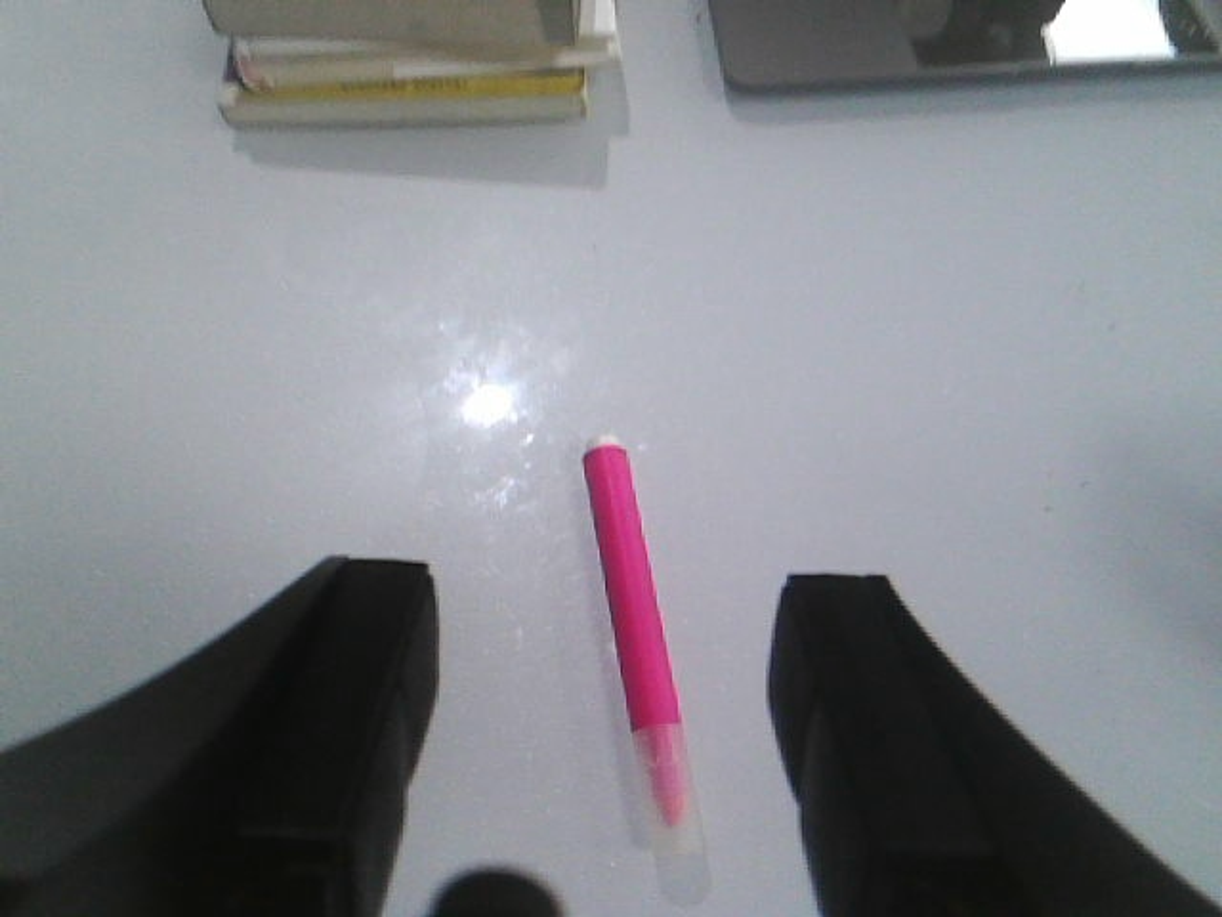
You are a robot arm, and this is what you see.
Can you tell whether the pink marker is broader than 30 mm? No
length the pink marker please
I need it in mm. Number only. 129
